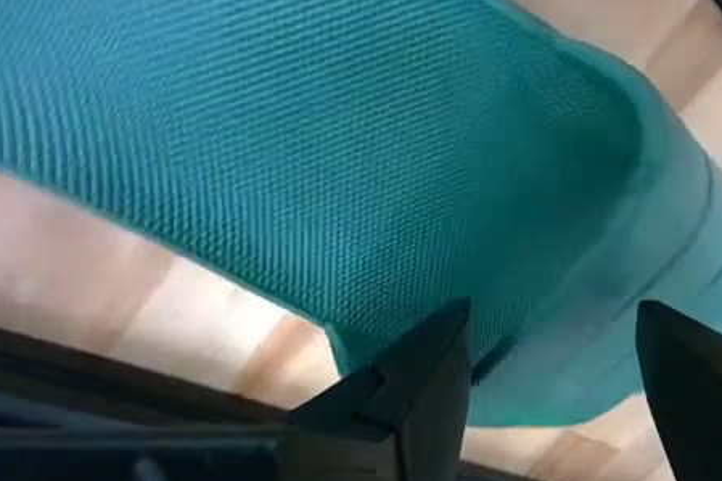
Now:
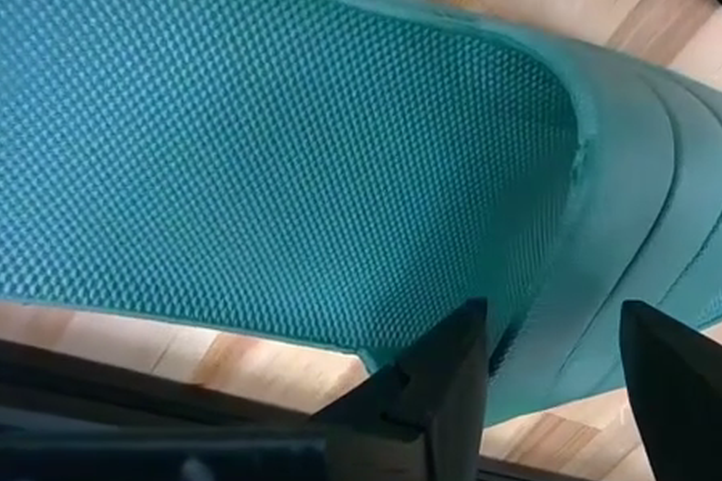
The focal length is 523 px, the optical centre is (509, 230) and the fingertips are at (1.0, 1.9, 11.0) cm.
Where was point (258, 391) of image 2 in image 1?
[293, 401]
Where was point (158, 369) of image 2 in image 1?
[203, 376]
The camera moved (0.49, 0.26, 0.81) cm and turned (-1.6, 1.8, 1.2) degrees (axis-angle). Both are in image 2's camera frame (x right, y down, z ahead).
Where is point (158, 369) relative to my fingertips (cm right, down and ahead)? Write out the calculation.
Same point in image 1: (203, 376)
Lens distortion: small
Without the rotation = (203, 376) rotated by (1.6, -1.8, -1.2) degrees = (186, 370)
Disparity in x = 186 − 158 = 28 px
Pixels from centre = 186 − 509 = -323 px
Depth = (focal length × move right − pixels from centre × move ahead) / disparity = (523 × 0.49 − (-323) × 0.81) / 28 = (256.27 − (-261.63)) / 28 = 517.9 / 28 = 18.5 cm
Right of the camera ≈ -12.6 cm
Down from the camera ≈ 5.0 cm
From the fingertips = (right, down, depth) − fingertips = (-12.6, 5.0, 18.5) − (1.0, 1.9, 11.0) = (-13.6, 3.1, 7.5) cm
Would the fingertips close on that exact spot? no
